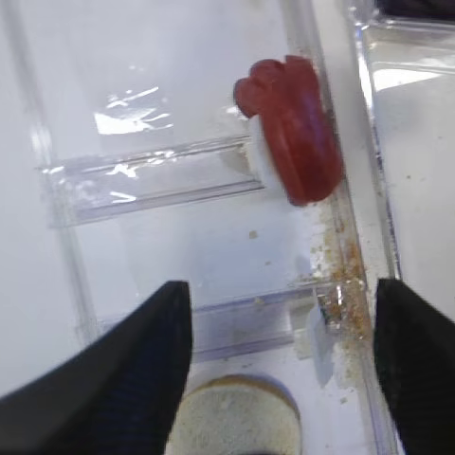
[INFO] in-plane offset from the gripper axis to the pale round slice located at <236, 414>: Left: 2.7 cm, then down: 15.2 cm
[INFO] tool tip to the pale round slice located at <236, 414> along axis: 11.7 cm
